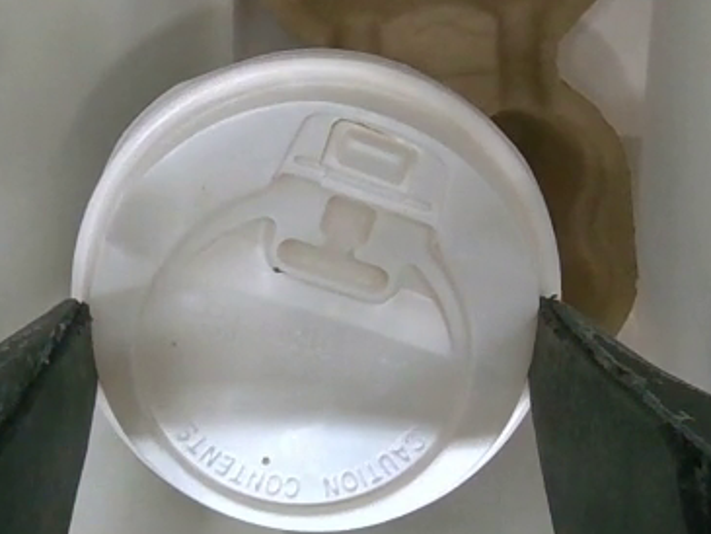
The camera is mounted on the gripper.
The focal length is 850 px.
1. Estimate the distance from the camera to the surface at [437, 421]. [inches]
The camera is 5.8 inches from the surface at [437, 421].
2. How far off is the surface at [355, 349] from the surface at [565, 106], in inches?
Just about 2.5 inches.
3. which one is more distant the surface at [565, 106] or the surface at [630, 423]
The surface at [565, 106] sits farther back.
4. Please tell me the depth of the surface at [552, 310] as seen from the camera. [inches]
That's 5.4 inches.
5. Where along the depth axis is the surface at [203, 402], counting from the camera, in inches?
Depth: 5.8 inches.
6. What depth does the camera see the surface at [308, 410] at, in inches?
About 5.8 inches from the camera.
